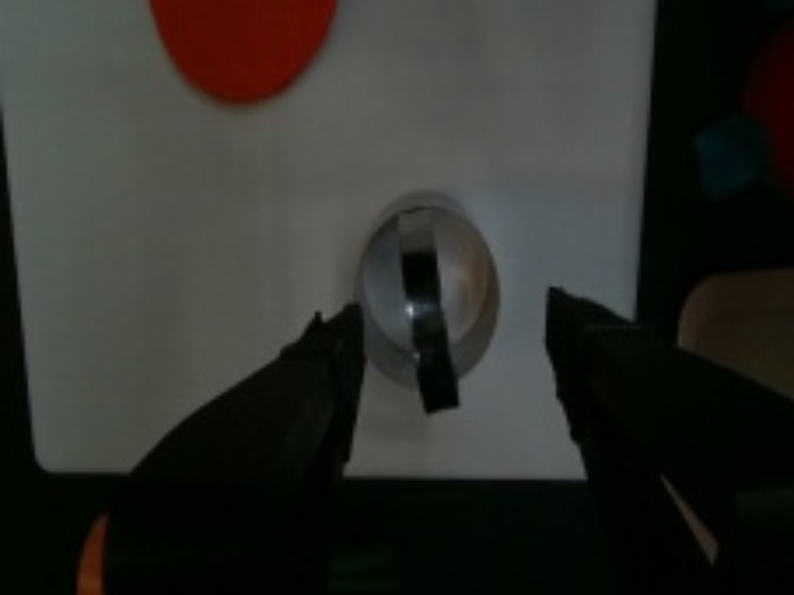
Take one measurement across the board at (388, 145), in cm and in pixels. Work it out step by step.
True size: about 27.3 cm
Endpoints: (8, 145), (645, 145)
Apparent size = 645 - 8 = 637 px
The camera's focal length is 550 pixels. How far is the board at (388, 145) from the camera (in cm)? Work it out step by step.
Distance from the camera = focal length * true size / apparent size = 550 * 27.3 / 637 = 23.6 cm
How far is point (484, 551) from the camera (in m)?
0.262
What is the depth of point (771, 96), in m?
0.215
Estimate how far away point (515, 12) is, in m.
0.227
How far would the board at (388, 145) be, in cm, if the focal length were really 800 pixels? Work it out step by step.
Distance from the camera = focal length * true size / apparent size = 800 * 27.3 / 637 = 34.3 cm
